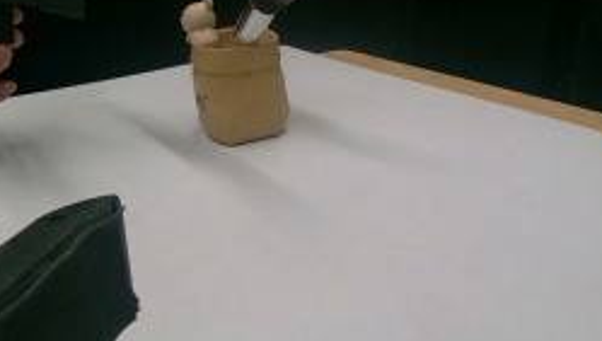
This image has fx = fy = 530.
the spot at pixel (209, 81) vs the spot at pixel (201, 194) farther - The spot at pixel (209, 81)
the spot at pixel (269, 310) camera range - 23.6 centimeters
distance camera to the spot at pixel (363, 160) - 37.6 centimeters
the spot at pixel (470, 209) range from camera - 30.6 centimeters
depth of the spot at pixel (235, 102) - 40.1 centimeters
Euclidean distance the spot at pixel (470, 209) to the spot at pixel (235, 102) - 19.1 centimeters
